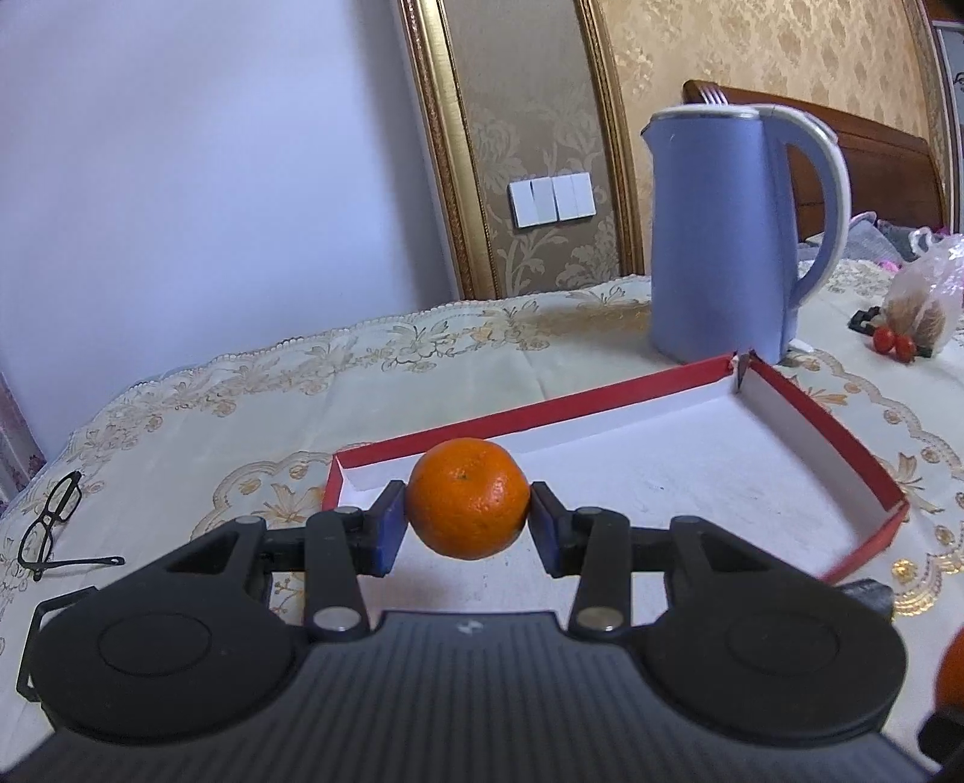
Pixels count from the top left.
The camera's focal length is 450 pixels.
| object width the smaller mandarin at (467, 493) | 1.4 in |
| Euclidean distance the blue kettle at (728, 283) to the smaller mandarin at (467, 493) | 12.2 in |
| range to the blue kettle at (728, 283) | 12.6 in |
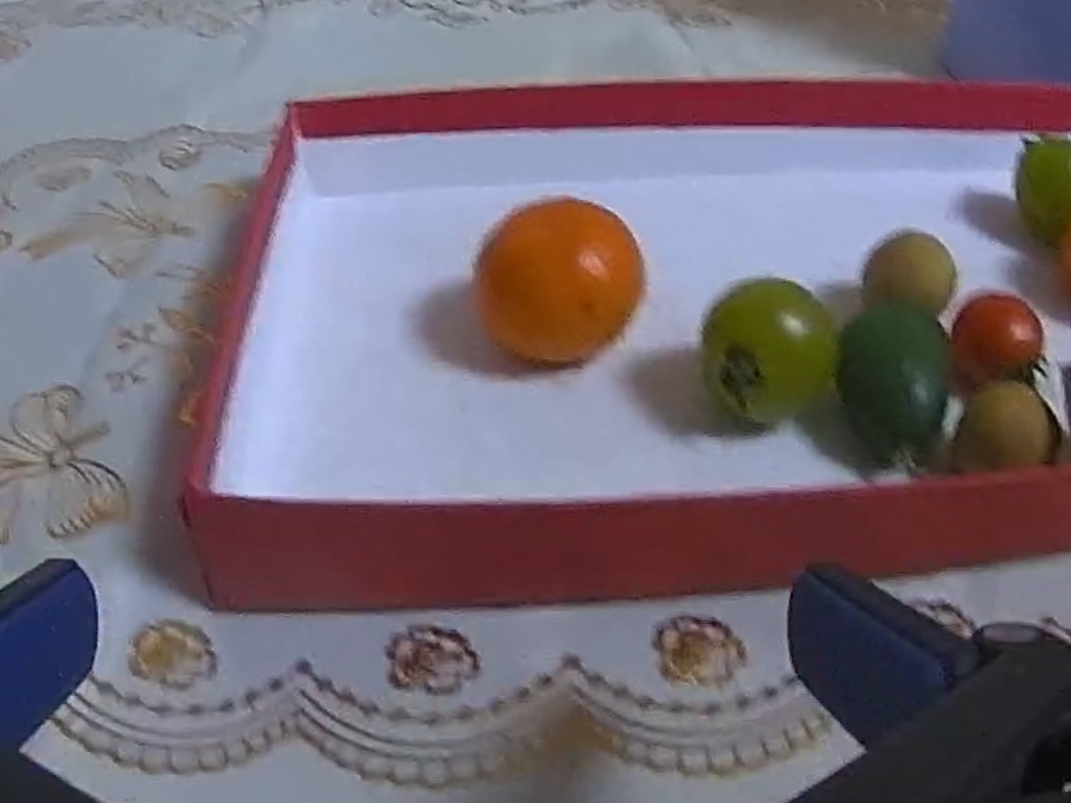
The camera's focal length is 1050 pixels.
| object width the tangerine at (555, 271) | 1.6 in |
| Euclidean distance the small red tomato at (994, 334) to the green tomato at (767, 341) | 2.7 in |
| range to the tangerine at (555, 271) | 9.9 in |
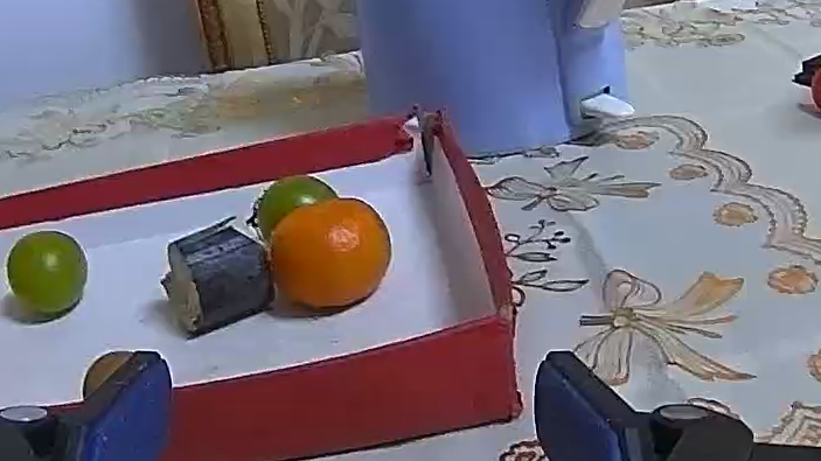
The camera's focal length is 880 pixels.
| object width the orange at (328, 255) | 1.7 in |
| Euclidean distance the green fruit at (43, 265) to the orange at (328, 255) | 4.8 in |
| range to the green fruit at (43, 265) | 13.4 in |
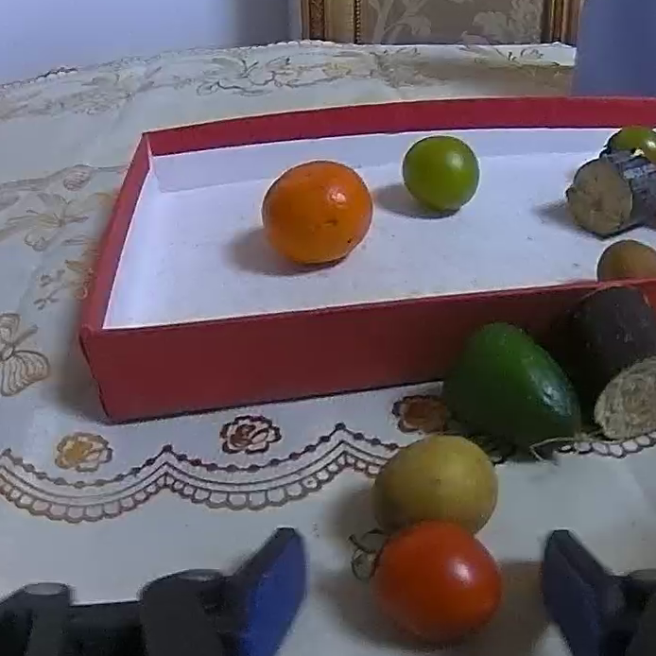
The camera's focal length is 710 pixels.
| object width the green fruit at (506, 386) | 1.5 in |
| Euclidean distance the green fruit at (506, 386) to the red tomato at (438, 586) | 2.9 in |
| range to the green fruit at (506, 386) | 7.6 in |
